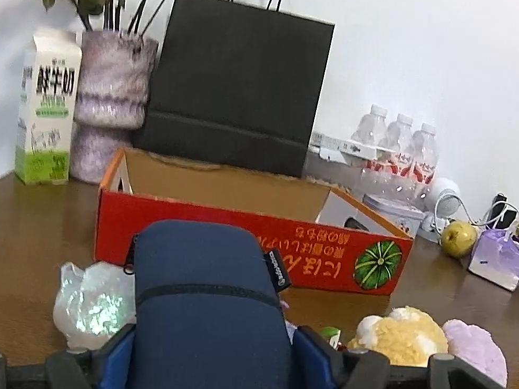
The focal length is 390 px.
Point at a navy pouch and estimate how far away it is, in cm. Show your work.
Position in the image: (207, 327)
Edge pixels: (134, 331), (286, 331)
Size in pixels = 286 - 134 = 152 px
True size ≈ 5.6 cm
Depth = focal length · true size / size in pixels = 390 · 5.6 / 152 = 14.4 cm
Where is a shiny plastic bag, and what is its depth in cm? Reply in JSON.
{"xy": [94, 301], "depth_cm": 21.6}
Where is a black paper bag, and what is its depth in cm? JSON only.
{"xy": [236, 90], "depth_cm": 57.8}
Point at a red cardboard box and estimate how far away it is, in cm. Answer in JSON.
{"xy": [304, 242], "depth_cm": 37.5}
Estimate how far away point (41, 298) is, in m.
0.28
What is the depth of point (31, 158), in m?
0.53
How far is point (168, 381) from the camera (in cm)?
11.7
